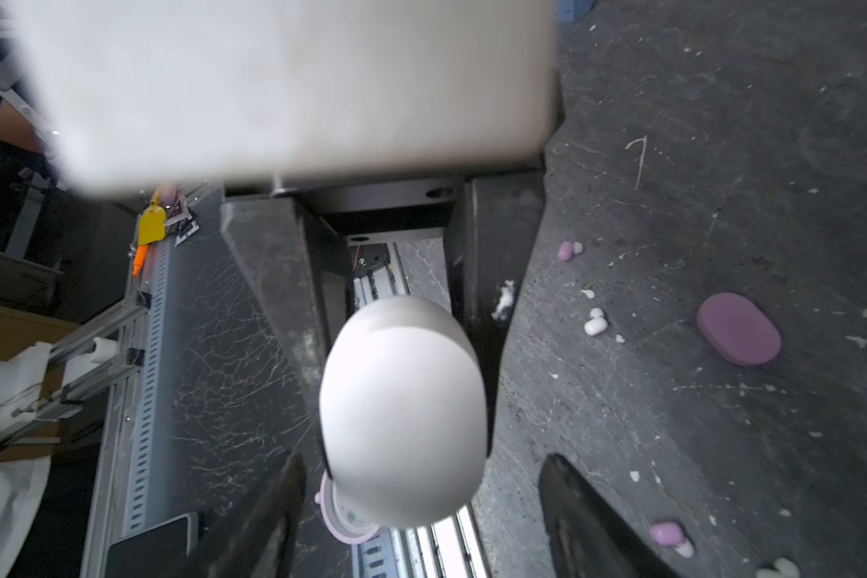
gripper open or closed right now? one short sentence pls The gripper is partly open, with its jaws around a white rounded object.
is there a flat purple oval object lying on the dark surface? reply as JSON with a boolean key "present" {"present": true}
teleop check: sideways distance from claw to the spot @ (739, 328)? No need to be exact. Right 27 centimeters
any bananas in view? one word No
